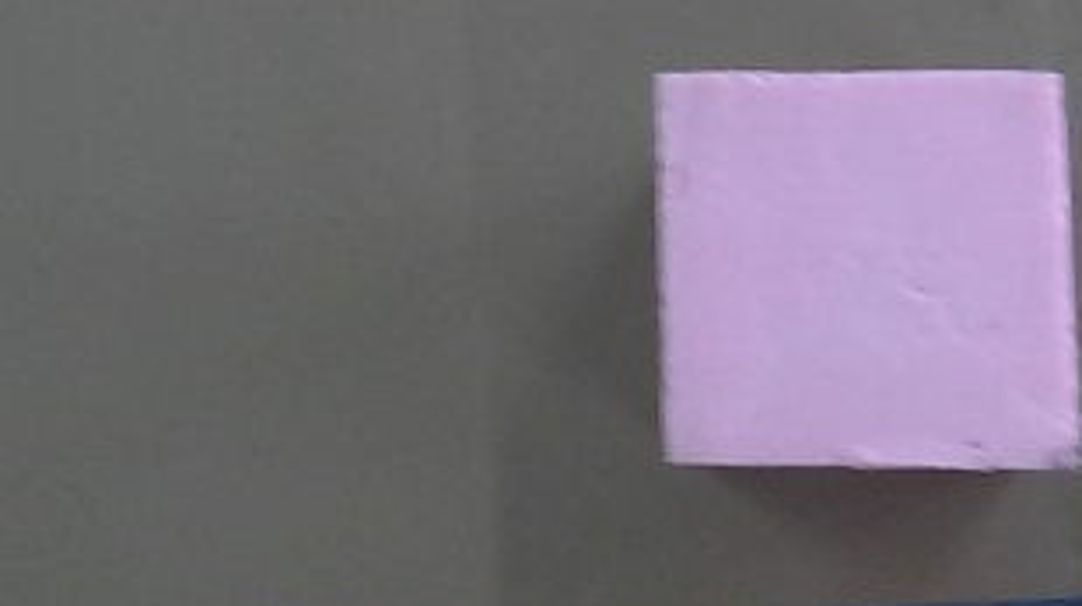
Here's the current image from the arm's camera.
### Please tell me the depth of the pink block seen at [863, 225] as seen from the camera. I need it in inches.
10 in

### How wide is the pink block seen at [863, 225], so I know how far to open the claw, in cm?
6 cm

